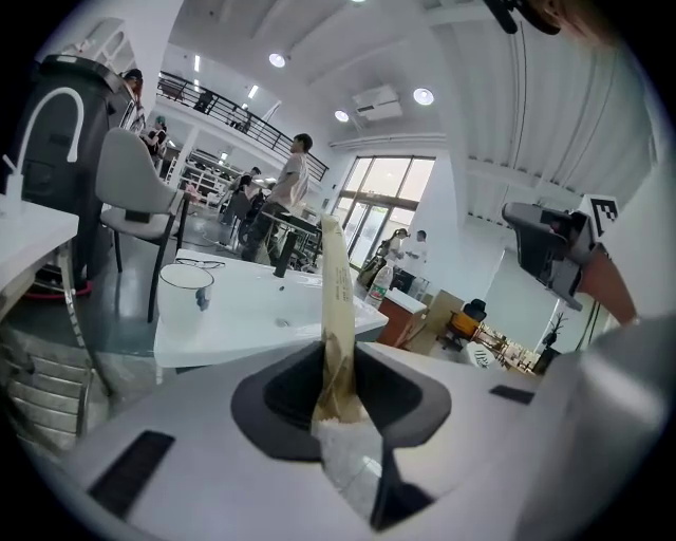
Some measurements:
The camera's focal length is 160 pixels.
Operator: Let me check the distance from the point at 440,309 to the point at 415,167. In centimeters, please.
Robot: Around 425.2 cm.
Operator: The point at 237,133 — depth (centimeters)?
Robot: Estimated at 349.8 cm.
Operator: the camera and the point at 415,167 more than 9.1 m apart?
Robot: no
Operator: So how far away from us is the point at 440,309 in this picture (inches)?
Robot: 126.4 in from the camera.
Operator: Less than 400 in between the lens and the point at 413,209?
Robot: yes
